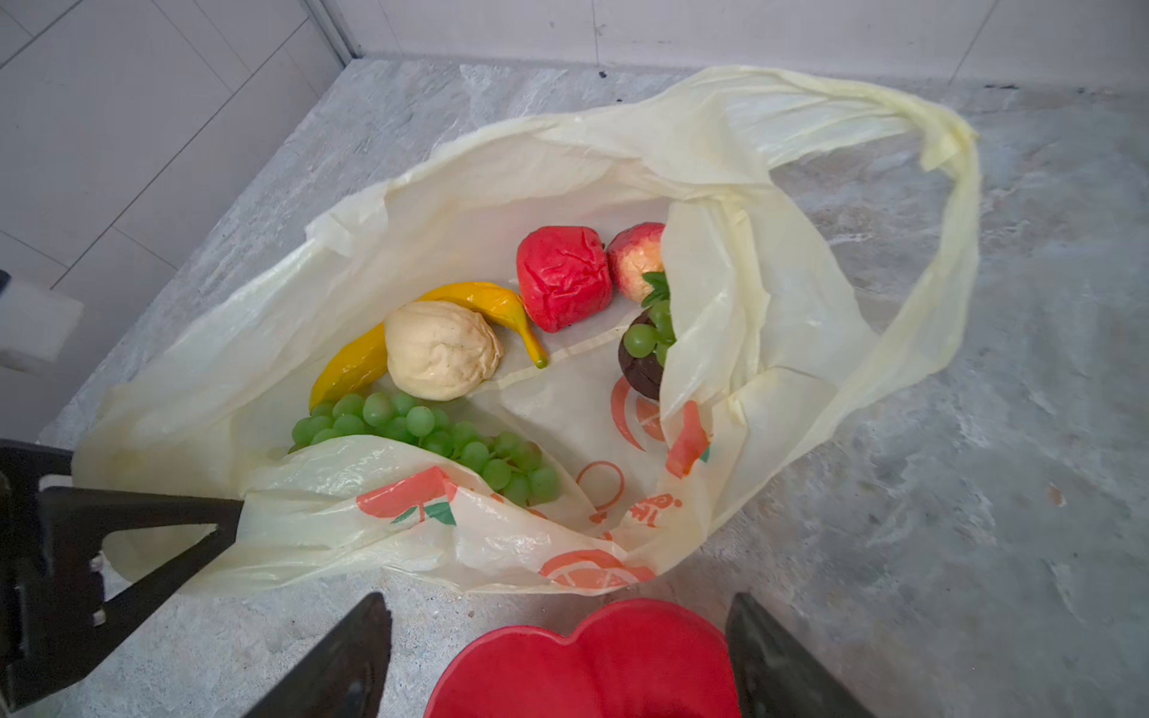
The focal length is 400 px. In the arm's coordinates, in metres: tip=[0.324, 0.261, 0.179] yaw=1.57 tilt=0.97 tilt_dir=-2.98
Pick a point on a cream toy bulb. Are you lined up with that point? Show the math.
Cream toy bulb: pixel (441, 352)
Spot straight below the gripper: (614, 608)
Error right in the image ≈ -0.108 m
Error up in the image ≈ 0.143 m
Image right, in the arm's axes = (cos(yaw), sin(yaw)) = (cos(1.57), sin(1.57)) = (0.001, 1.000)
Image up, in the arm's axes = (-sin(yaw), cos(yaw)) = (-1.000, 0.001)
Move = error right × image right + error up × image up = -0.108 × (0.001, 1.000) + 0.143 × (-1.000, 0.001) = (-0.143, -0.108) m
Goal = tip + move = (0.324, 0.261) + (-0.143, -0.108) = (0.181, 0.153) m
Distance to move = √((-0.143)² + (-0.108)²) = 0.179 m
Lined up (within 0.02 m)? 0.179 ≥ 0.02, so no
